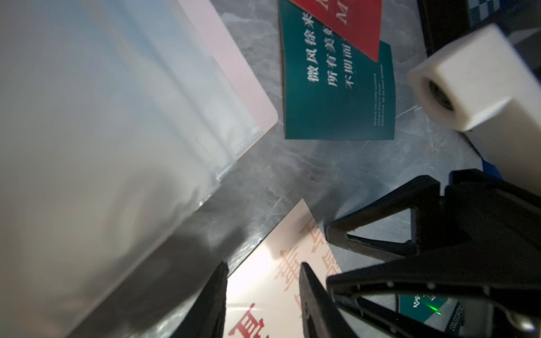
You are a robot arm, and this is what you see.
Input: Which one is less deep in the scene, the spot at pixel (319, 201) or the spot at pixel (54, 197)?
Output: The spot at pixel (54, 197).
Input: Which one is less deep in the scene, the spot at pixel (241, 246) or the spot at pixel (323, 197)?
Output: The spot at pixel (241, 246).
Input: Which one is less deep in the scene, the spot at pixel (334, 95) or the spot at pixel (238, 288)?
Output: The spot at pixel (238, 288).
